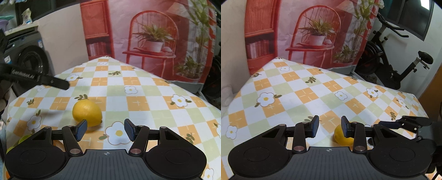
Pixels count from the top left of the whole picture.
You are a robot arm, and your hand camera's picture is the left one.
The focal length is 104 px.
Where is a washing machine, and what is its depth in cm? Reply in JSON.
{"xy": [32, 58], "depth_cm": 88.8}
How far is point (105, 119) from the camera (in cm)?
22.9
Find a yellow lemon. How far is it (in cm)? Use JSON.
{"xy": [87, 113], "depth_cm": 19.1}
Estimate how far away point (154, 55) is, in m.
0.700
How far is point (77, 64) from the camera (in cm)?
116.0
